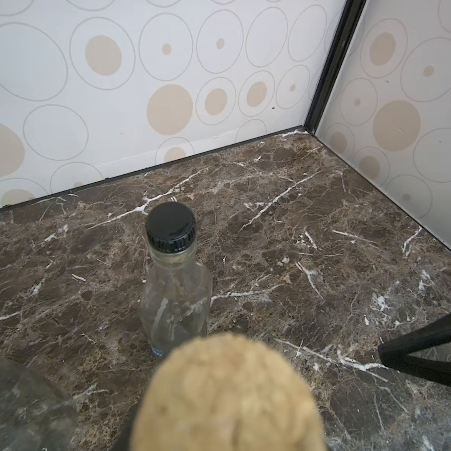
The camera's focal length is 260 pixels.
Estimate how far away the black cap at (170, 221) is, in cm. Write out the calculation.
Physical span ≈ 2.8 cm
Endpoints: (170, 201), (170, 253)
Apparent span = 253 − 201 = 52 px
Distance from the camera = focal length × physical span / apparent span = 260 × 2.8 / 52 = 14.0 cm
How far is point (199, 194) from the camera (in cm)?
54.2
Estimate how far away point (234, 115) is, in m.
0.64
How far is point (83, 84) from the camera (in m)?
0.45
